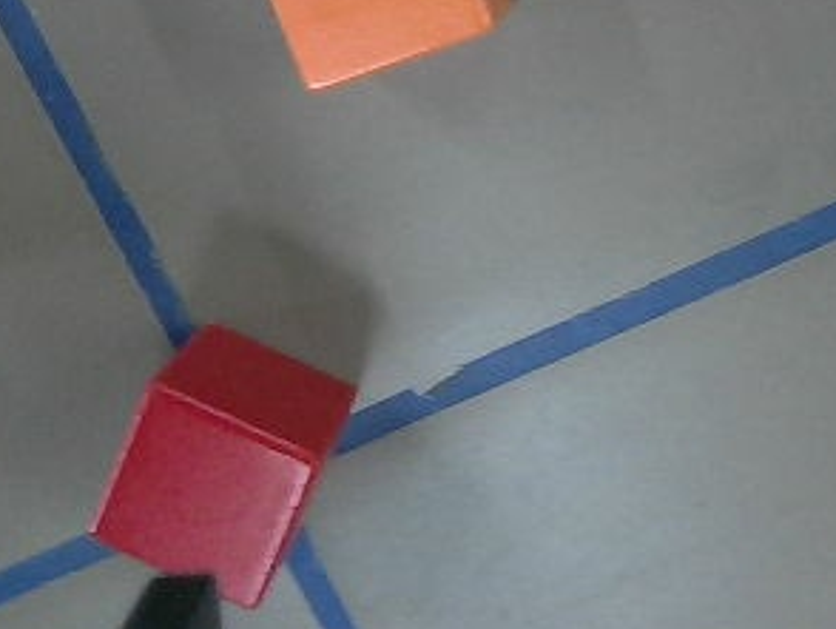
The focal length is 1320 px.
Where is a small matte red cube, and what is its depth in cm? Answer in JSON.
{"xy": [234, 434], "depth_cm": 33.9}
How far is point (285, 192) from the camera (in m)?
0.377
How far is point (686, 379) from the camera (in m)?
0.376
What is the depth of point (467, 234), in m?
0.374
